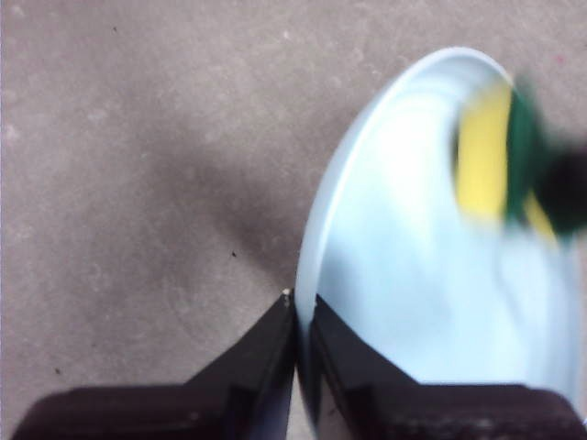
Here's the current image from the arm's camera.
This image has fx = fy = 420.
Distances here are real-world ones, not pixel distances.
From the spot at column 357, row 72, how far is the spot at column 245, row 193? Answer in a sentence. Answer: The spot at column 245, row 193 lies at a distance from the spot at column 357, row 72 of about 16.3 cm.
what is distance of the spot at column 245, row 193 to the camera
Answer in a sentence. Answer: Seen from the camera, the spot at column 245, row 193 lies at a depth of 34.7 cm.
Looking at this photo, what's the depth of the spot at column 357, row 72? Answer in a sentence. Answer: The estimated depth of the spot at column 357, row 72 from the camera is 39.7 cm.
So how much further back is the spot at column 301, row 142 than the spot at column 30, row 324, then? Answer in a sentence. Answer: The depth gap between the spot at column 30, row 324 and the farther spot at column 301, row 142 is 6.2 cm.
